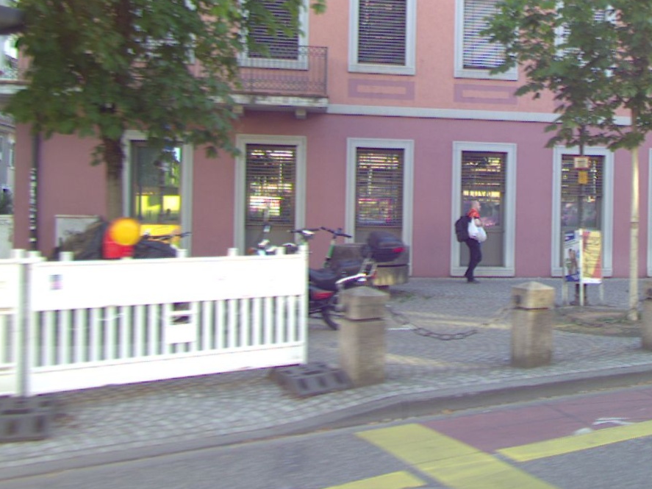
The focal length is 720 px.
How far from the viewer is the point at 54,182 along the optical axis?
1596 cm

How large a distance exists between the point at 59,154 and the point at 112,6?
7341mm

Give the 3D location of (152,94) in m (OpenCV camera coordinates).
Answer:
(-2.01, -1.71, 8.85)

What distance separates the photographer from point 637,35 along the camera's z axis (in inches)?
332

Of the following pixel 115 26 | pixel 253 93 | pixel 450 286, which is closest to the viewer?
pixel 115 26

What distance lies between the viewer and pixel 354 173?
53.7ft

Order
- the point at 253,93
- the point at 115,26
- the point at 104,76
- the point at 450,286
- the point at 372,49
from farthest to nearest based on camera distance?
the point at 372,49
the point at 253,93
the point at 450,286
the point at 104,76
the point at 115,26

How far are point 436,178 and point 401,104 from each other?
178 centimetres

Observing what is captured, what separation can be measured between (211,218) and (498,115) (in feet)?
22.2

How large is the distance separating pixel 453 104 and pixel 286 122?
374 cm

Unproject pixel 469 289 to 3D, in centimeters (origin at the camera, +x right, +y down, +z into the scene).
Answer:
(269, 80, 1330)

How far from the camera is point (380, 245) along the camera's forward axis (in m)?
8.96

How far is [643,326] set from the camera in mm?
7412

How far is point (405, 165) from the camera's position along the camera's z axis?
53.0 feet

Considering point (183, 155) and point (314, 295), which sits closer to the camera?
point (314, 295)

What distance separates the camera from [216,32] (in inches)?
366

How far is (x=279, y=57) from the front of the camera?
1587 cm

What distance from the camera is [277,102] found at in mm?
15657

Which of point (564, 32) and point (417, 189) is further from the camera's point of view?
point (417, 189)

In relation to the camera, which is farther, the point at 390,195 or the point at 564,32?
the point at 390,195

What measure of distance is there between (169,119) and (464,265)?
24.4ft

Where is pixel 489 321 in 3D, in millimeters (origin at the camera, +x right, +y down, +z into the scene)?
(2130, 959, 9202)

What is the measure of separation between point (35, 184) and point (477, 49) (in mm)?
9917
